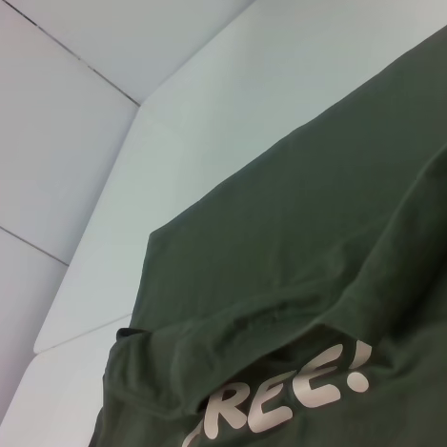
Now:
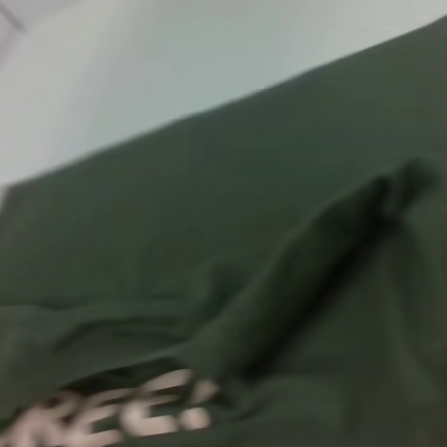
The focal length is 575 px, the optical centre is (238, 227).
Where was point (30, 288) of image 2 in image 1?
[190, 309]
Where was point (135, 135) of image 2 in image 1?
[252, 159]
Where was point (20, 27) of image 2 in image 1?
[139, 104]
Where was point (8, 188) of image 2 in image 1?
[153, 235]
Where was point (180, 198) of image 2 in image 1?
[303, 200]
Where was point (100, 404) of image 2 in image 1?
[270, 387]
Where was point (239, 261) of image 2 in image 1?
[369, 238]
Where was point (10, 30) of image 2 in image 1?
[130, 107]
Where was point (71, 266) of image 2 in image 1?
[220, 283]
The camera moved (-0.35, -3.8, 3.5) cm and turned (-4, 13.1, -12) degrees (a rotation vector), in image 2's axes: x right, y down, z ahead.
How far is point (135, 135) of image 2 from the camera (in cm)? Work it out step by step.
Match in image 1: (252, 159)
Lens distortion: small
Without the rotation = (252, 159) rotated by (4, -13.1, 12) degrees = (138, 107)
Shift in y = 107 - 135 = -28 px
Pixels from centre = 107 - 227 = -120 px
Depth = (focal length * move down - pixels from centre * move ahead) / shift = (575 * (-3.8) - (-120) * 3.5) / (-28) = (-2185 - (-420)) / (-28) = -1765 / (-28) = 63.0 cm
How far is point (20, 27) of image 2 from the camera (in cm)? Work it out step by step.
Match in image 1: (139, 104)
Lens distortion: small
Without the rotation = (139, 104) rotated by (4, -13.1, 12) degrees = (29, 18)
Shift in x = 29 - 20 = 9 px, too small to triangulate
Depth by eye: about 107.5 cm
